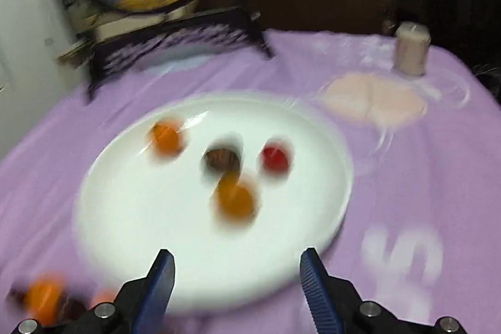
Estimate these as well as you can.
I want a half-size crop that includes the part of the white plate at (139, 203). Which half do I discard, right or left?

right

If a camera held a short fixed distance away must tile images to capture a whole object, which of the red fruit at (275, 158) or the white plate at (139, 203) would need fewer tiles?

the red fruit

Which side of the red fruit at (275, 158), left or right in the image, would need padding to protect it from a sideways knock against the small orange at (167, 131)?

left

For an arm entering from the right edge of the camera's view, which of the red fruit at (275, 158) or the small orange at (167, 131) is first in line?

the red fruit

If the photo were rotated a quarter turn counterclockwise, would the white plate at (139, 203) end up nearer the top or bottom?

bottom

